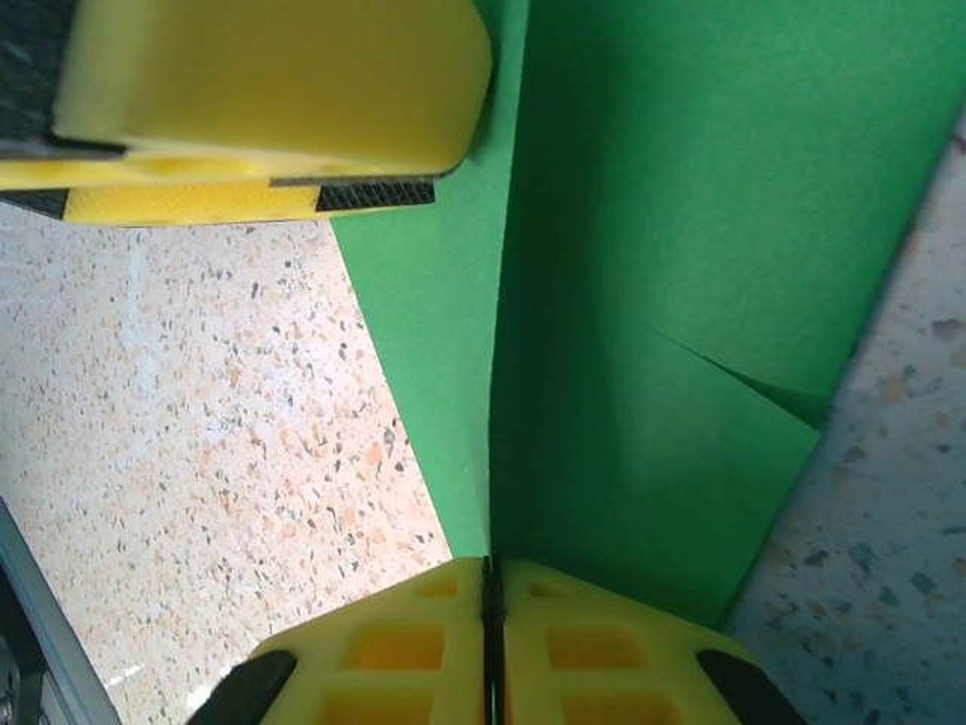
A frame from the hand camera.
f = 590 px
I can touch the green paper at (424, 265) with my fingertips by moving 12 mm to the left, 42 mm up and 35 mm forward.
